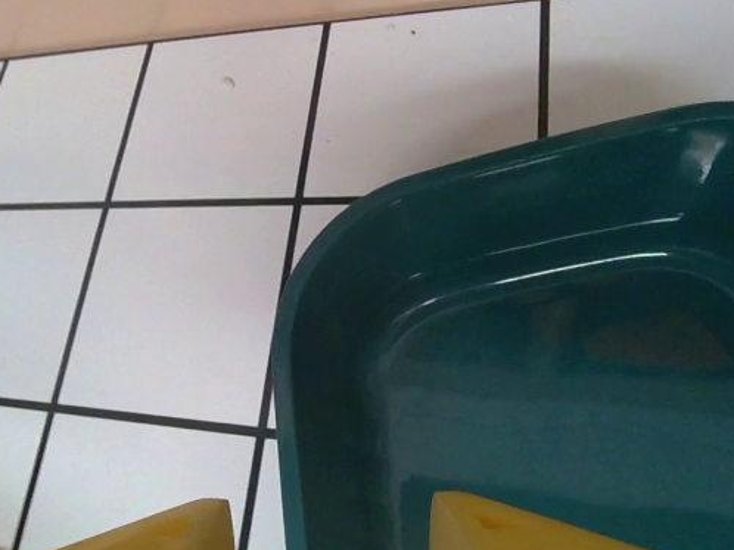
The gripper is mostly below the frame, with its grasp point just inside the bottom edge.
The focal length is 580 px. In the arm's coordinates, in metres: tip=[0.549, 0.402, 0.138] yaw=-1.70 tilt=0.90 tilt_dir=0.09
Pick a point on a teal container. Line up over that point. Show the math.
Teal container: pixel (541, 328)
Where the gripper would land: (420, 544)
Error right in the image ≈ 0.048 m
Error up in the image ≈ 0.070 m
Image right, in the arm's axes = (cos(yaw), sin(yaw)) = (cos(-1.70), sin(-1.70)) = (-0.129, -0.992)
Image up, in the arm's axes = (-sin(yaw), cos(yaw)) = (0.992, -0.129)
Move = error right × image right + error up × image up = 0.048 × (-0.129, -0.992) + 0.070 × (0.992, -0.129) = (0.063, -0.057) m
New position = tip + move = (0.549, 0.402) + (0.063, -0.057) = (0.612, 0.345) m
Distance to move = √(0.063² + (-0.057)²) = 0.085 m
Lined up before the move (within 0.02 m)? 0.085 ≥ 0.02, so no
